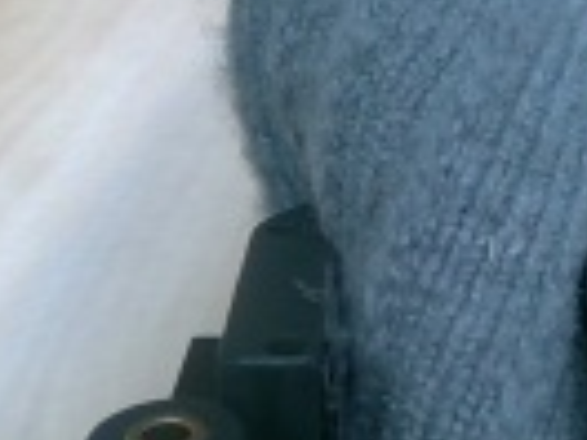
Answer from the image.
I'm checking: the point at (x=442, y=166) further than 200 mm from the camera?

no

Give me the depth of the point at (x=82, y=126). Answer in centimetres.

25.9

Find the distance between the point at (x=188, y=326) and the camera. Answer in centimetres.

23.7

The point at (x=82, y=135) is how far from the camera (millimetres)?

258

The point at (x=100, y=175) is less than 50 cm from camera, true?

yes

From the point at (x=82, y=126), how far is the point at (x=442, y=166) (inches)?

7.1

